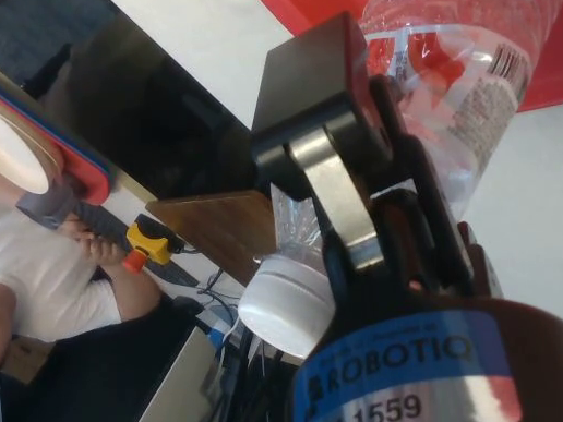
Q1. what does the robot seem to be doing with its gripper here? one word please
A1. grasping

Q2. the spot at (70, 178) vs the spot at (223, 409), which is further away
A2. spot at (70, 178)

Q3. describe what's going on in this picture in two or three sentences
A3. a dark robotiq gripper is close to the camera, with a clear plastic bottle with a white cap at its fingers. there's a white surface with something red on it behind the bottle. off to the left, a person in a white top has a hand by a yellow and orange device, with cables nearby.

Q4. Let me know the depth of the white shirt at (24, 274). [meters] Just the number.
A4. 1.57

Q5. Please determine how far apart the spot at (33, 24) and the white shirt at (24, 274) are. [meters] Just the number.
A5. 1.38

Q6. From the camera's point of view, is the spot at (38, 85) or the spot at (84, 171) farther away?
A6. spot at (38, 85)

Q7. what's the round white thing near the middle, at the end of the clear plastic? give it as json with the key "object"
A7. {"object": "bottle cap"}

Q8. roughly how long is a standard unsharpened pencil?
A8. about 19 cm (7.5 inches)

